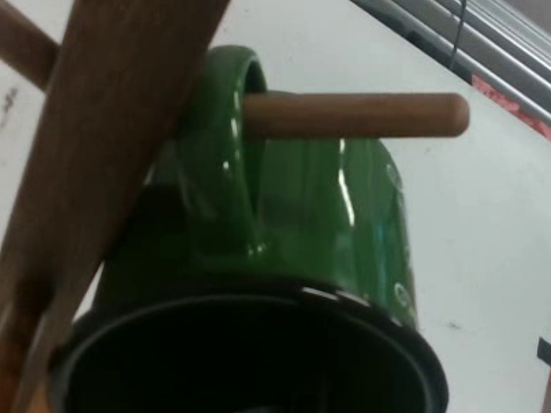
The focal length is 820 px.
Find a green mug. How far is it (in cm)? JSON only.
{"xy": [254, 293], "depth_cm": 16.8}
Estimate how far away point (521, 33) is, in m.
0.934
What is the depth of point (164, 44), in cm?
14.2
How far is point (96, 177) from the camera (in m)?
0.169
